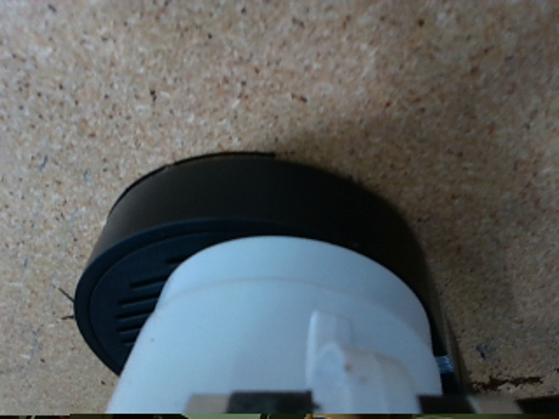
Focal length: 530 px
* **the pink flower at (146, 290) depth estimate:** not found
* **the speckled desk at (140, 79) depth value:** 15 cm
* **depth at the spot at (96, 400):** 28 cm
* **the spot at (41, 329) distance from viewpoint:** 24 cm
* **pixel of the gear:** not in frame
